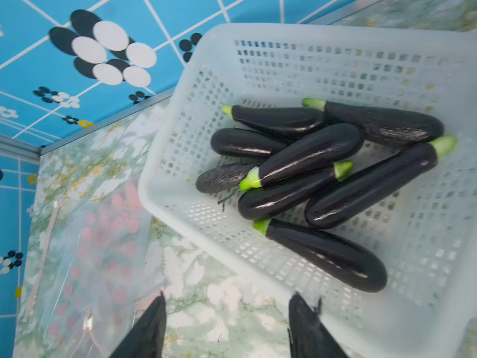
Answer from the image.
> How far away is the white basket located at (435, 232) from the hand's fingertips? (in metres)
Something like 0.237 meters.
> distance from camera to the dark purple eggplant located at (333, 143)? (in metres)
About 0.270 meters.
> In this image, is the topmost eggplant located at (396, 128) less than 0.44 meters from the tips of the fingers?
yes
